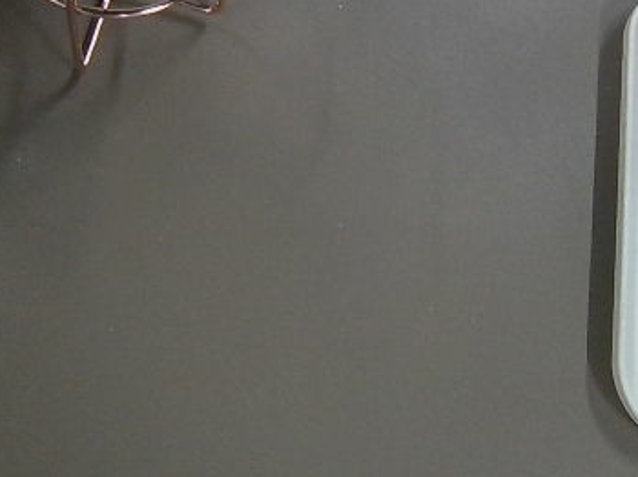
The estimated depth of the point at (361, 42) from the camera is 37.6 cm.
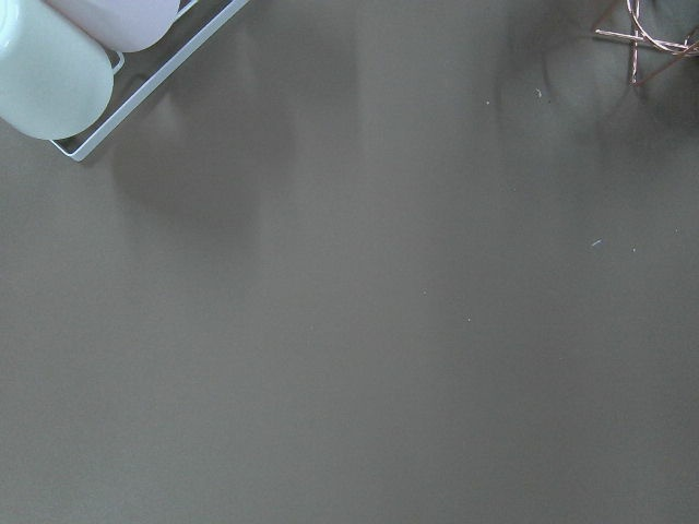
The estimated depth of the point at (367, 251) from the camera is 41.1 cm.
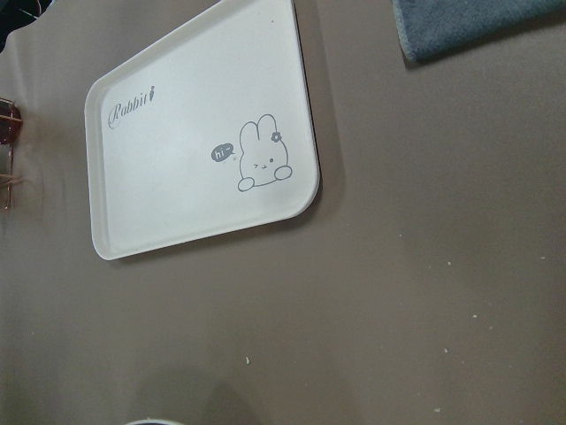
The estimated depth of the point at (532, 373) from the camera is 24.6 cm.
